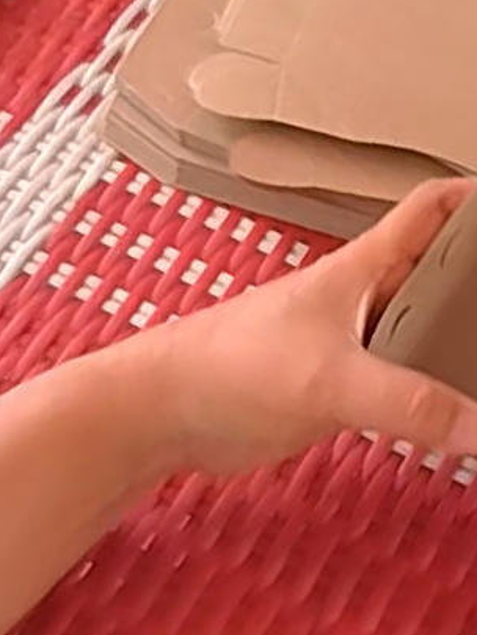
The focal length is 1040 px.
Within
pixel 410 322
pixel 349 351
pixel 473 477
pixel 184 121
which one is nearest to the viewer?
pixel 349 351

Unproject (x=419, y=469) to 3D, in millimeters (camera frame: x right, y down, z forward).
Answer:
(69, 58, 390)

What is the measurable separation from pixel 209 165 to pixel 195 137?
0.014 m

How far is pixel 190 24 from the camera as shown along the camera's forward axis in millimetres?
474

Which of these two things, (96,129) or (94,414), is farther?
(96,129)

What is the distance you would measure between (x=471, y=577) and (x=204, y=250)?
0.569ft

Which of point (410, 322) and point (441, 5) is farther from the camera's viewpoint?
point (441, 5)

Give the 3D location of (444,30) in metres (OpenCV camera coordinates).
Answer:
(0.092, -0.127, 0.457)

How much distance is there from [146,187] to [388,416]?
0.645ft

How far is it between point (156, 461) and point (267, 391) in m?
0.051

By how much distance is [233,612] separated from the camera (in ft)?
1.193

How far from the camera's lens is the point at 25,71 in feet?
1.624

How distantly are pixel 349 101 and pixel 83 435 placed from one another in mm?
189

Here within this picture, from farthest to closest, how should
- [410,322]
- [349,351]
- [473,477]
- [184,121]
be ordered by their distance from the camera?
[184,121], [473,477], [410,322], [349,351]

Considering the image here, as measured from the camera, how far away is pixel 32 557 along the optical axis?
0.335m

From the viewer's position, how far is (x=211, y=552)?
0.375 m

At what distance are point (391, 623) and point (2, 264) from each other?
0.214 m

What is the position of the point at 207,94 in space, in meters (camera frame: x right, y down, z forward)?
(-0.013, -0.095, 0.446)

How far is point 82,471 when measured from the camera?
33.3 cm

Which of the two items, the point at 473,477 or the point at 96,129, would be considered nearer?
the point at 473,477

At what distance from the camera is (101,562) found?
0.373 m

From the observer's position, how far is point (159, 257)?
17.37 inches

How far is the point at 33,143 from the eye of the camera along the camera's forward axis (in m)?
0.474
